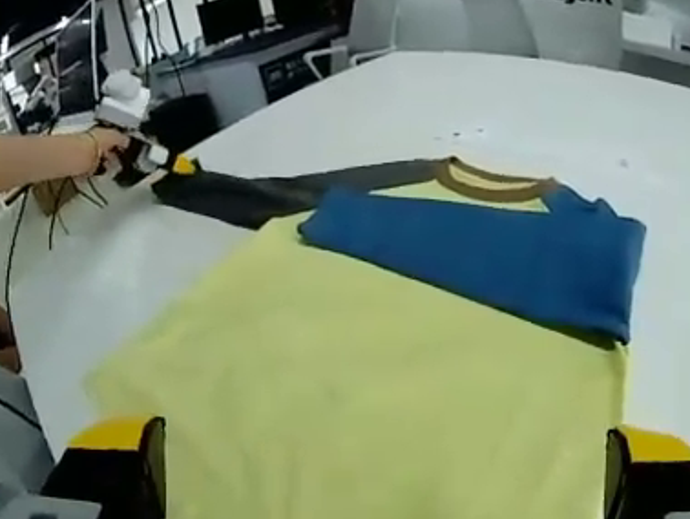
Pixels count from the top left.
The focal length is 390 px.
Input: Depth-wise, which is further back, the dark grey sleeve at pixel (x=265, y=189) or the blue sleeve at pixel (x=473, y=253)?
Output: the dark grey sleeve
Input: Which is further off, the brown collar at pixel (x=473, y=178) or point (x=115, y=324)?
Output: the brown collar at pixel (x=473, y=178)
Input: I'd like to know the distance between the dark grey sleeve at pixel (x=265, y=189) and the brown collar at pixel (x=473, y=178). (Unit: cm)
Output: 24.0 centimetres
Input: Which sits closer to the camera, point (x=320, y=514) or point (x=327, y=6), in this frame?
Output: point (x=320, y=514)
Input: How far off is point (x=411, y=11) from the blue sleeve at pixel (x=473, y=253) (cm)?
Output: 254.7 centimetres
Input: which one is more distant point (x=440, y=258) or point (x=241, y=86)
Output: point (x=241, y=86)
